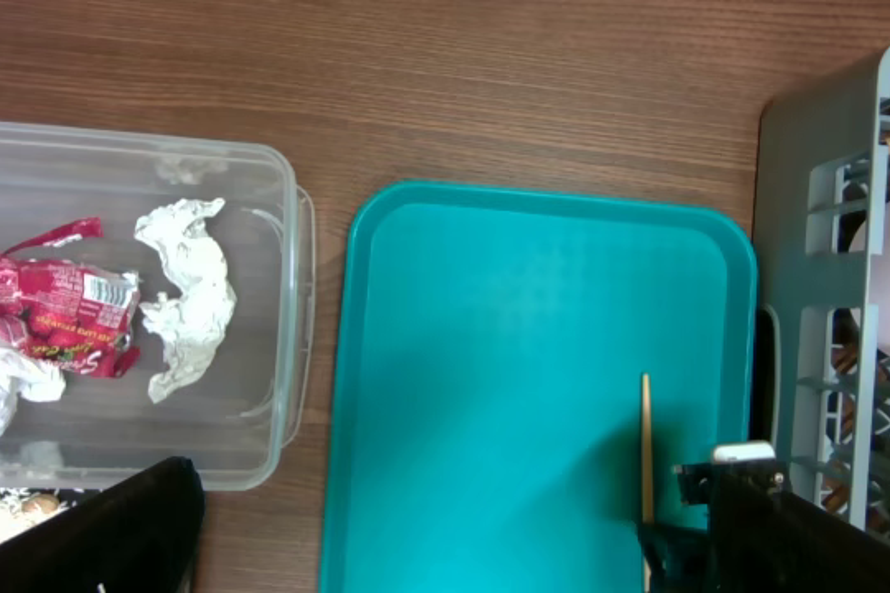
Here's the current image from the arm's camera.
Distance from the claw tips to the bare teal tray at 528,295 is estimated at 31.2 cm.
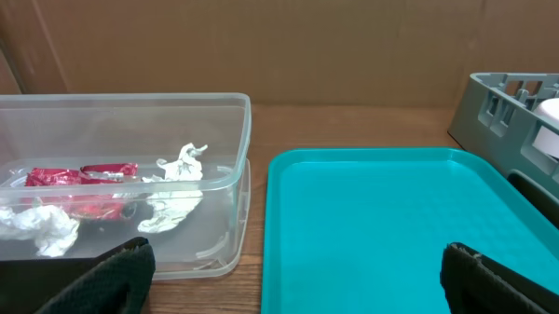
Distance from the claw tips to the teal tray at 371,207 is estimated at 27.8 cm.
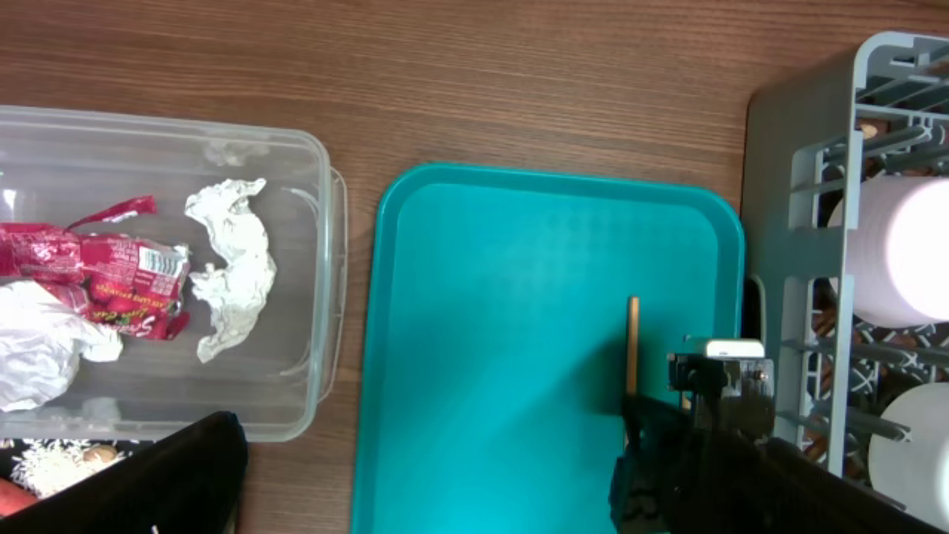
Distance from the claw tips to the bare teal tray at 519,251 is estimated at 31.0 cm.
